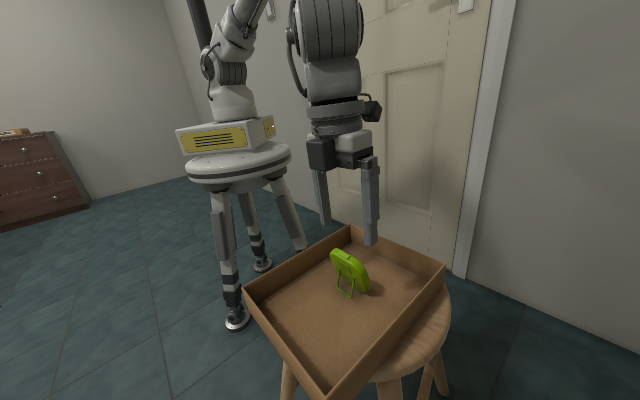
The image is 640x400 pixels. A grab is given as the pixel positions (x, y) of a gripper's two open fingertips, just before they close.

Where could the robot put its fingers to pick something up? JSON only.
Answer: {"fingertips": [[324, 271], [374, 268]]}

